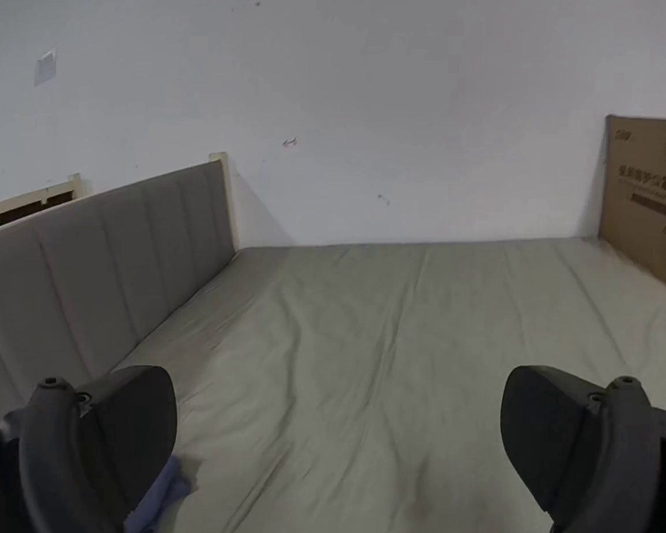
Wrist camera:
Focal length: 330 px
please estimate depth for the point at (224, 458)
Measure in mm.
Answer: 417 mm
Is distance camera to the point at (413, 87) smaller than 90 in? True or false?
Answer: True
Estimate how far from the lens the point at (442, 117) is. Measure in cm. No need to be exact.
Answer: 100 cm
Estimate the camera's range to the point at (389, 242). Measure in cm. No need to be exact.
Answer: 121 cm
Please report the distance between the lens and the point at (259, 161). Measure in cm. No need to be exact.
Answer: 115 cm
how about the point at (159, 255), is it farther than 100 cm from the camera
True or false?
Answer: False
